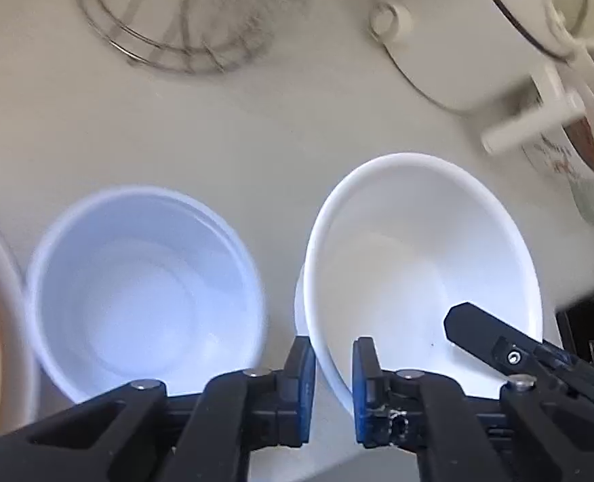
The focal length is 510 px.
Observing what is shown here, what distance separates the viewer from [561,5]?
0.388 m

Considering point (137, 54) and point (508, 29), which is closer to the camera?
point (137, 54)

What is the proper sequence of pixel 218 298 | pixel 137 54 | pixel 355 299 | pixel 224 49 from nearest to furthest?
pixel 355 299, pixel 218 298, pixel 137 54, pixel 224 49

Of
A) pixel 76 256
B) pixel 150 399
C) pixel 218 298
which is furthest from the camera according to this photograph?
pixel 218 298

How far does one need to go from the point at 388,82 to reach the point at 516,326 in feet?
1.047

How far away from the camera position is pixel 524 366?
0.183m

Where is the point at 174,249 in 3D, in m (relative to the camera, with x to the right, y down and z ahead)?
(-0.072, 0.005, 0.295)

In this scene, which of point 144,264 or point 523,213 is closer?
point 144,264

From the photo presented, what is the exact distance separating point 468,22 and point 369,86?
0.354 feet

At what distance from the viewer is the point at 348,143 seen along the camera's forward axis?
0.411 metres

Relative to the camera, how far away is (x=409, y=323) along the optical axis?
210mm

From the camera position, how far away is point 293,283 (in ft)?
1.140

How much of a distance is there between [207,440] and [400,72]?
456 millimetres

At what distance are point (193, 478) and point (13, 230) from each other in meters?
0.248

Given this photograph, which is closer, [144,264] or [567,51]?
[144,264]

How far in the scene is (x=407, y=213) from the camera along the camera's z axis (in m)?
0.205

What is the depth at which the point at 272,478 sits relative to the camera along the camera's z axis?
0.298 metres

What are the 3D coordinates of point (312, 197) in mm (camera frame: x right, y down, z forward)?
(12, -32, 376)

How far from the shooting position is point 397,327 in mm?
208

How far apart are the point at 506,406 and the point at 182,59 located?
1.083 feet

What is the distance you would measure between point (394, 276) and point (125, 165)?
0.622 ft

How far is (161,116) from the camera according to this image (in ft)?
1.081

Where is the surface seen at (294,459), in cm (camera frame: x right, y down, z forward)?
(-0.3, 14.2, 30.9)
